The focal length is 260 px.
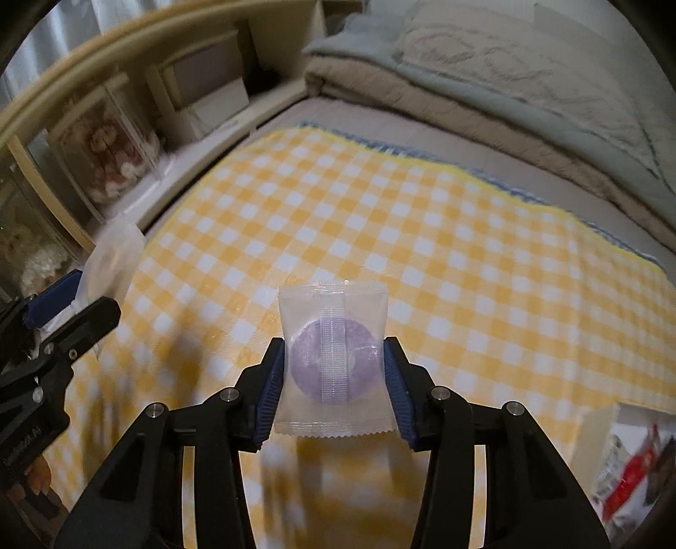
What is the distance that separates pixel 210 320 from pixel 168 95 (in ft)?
1.577

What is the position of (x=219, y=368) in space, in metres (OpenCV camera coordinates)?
(-0.098, 0.080, 0.202)

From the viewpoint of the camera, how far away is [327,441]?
170mm

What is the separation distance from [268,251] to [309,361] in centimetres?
16.6

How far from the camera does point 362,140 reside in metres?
0.372

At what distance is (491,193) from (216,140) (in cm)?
46.6

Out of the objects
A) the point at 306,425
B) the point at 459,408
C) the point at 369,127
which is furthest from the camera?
the point at 369,127

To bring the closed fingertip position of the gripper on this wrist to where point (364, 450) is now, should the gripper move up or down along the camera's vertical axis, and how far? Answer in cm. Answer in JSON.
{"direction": "down", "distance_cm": 9.6}

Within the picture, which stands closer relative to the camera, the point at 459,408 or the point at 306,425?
the point at 459,408

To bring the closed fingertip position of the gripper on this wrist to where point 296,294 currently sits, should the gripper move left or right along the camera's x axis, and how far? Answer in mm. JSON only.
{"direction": "left", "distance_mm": 20}

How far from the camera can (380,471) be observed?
154mm

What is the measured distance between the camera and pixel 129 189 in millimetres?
334

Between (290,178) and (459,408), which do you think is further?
(290,178)

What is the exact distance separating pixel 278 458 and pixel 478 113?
1.962 feet

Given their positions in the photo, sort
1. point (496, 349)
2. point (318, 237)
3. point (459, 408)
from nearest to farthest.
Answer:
1. point (459, 408)
2. point (496, 349)
3. point (318, 237)

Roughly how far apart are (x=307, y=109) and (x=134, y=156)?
367 millimetres

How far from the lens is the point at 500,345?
19.5cm

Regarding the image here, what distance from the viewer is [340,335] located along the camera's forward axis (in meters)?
0.126

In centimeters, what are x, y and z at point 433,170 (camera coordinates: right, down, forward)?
(13.7, -14.5, 31.3)

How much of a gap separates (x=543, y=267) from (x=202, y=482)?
1.088 feet

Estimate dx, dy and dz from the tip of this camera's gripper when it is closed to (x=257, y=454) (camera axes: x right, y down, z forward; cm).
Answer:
(-6.0, 10.3, 3.5)

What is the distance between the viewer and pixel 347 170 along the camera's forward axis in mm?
319

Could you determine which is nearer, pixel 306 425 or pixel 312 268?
pixel 306 425

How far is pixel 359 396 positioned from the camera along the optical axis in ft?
0.367

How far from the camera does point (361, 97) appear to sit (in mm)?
467

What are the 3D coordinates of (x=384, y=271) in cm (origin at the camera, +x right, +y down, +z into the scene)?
(5.0, -0.5, 24.5)

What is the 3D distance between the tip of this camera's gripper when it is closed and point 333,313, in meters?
0.018
